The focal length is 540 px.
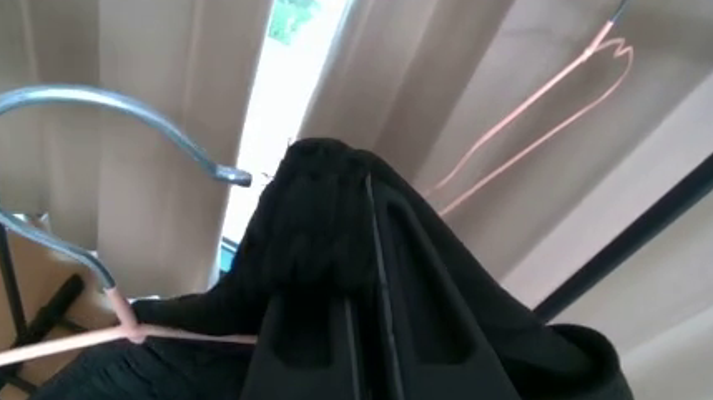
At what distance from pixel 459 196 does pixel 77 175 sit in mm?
770

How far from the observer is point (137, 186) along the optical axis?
1013 mm

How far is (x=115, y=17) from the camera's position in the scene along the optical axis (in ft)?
2.59

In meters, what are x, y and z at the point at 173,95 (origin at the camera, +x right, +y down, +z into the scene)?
(-0.295, -0.169, 0.846)

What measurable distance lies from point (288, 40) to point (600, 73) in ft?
1.27

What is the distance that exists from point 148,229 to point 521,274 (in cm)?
73.6

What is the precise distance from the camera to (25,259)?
4.003ft

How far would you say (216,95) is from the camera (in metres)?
0.82

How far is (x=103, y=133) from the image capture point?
0.94m

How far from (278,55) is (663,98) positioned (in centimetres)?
47.2

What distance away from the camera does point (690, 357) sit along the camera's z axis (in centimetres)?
88.0

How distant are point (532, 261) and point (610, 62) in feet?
1.05

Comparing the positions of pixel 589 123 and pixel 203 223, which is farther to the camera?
pixel 203 223

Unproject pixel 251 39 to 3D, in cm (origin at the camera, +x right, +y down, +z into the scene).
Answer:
(-14.6, -22.4, 74.1)

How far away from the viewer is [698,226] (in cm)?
73.0

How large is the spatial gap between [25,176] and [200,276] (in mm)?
439

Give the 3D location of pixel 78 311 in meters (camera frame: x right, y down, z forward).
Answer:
(-0.674, 0.270, 1.231)

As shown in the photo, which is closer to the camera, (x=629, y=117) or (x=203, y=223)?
(x=629, y=117)

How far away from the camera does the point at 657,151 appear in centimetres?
64.9

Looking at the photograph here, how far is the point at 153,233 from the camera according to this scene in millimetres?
1095

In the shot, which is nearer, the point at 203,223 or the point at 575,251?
the point at 575,251
